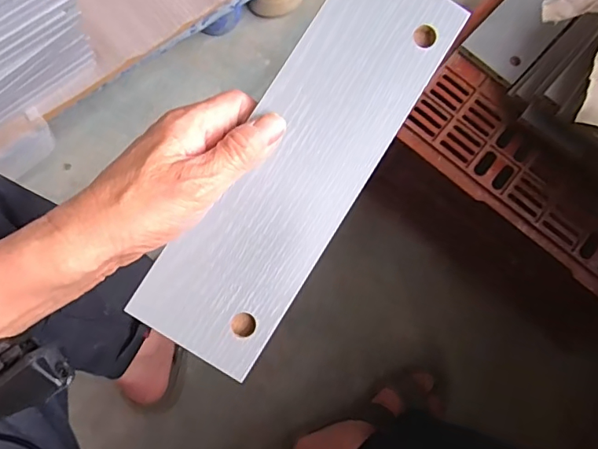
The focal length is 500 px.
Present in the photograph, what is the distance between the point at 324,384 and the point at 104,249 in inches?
23.41

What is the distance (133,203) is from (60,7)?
18.29 inches

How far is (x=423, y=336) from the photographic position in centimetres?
78.0

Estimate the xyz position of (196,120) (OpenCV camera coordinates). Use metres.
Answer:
(-0.060, -0.060, 0.283)

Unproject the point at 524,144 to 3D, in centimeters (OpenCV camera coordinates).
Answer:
(27.6, -9.9, 62.8)

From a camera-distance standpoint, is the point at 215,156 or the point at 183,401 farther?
the point at 183,401

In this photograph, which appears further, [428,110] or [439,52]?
[428,110]

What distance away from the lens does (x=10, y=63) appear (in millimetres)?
596

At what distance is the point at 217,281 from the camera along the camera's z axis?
30.1 cm

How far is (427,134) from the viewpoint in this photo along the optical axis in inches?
24.86

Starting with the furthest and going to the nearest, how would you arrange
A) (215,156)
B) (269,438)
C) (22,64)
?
(269,438), (22,64), (215,156)

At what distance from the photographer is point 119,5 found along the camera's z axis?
733 mm

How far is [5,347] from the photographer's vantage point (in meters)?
0.282

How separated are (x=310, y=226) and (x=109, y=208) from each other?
117 millimetres

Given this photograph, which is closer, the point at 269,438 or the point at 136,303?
the point at 136,303

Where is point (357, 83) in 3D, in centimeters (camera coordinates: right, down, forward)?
(3.5, -8.7, 30.9)

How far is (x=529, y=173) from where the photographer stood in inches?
24.50

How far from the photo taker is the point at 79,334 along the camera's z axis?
0.458m

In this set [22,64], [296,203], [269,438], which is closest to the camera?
[296,203]

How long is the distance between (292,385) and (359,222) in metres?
0.277

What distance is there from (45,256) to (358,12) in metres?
0.232

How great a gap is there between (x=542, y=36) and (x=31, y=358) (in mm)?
659

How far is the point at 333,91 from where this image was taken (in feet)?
1.006
